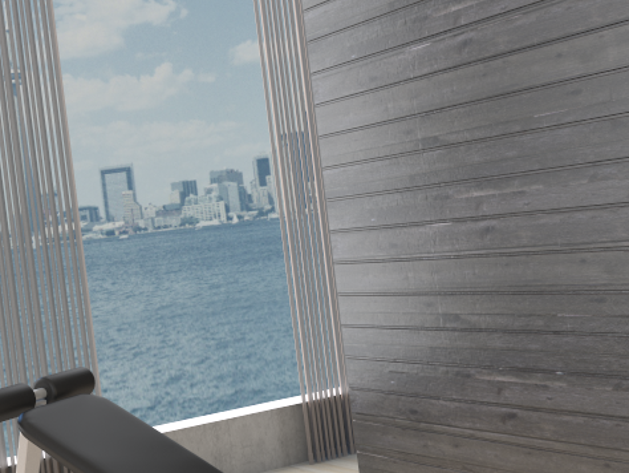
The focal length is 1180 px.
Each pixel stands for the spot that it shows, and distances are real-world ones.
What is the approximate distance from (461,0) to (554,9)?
43 cm

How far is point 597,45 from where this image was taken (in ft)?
11.3

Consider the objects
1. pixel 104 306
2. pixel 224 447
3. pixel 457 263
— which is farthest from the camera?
pixel 104 306

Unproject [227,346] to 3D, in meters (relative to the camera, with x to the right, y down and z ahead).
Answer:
(-2.52, 3.16, 33.88)

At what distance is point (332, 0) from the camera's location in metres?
4.53

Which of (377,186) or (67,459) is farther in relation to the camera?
(377,186)

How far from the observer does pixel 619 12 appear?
3359 millimetres

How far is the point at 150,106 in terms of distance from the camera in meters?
33.7

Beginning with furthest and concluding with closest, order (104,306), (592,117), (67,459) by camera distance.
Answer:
1. (104,306)
2. (592,117)
3. (67,459)

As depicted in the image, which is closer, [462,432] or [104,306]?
[462,432]

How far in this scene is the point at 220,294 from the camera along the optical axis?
33.9 metres

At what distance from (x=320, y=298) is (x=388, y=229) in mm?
922

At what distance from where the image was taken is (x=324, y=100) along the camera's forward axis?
465 centimetres

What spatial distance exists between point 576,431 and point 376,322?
1049 mm

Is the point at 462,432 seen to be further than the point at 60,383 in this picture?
Yes

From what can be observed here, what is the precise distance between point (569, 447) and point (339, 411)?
5.53 ft

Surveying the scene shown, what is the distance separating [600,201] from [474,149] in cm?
57

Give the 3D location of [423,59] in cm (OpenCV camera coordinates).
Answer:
(38, -61, 410)

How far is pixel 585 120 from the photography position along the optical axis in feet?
11.5

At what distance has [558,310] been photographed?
3.69 metres

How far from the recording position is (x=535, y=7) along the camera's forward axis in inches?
143

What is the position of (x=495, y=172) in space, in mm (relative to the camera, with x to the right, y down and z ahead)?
(585, -209, 3860)

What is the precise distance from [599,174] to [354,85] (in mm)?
1247
